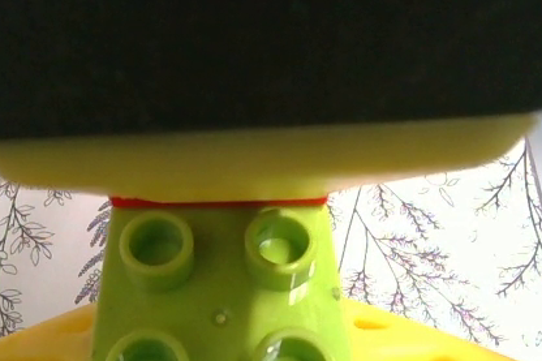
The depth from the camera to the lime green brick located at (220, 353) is 58 millimetres.
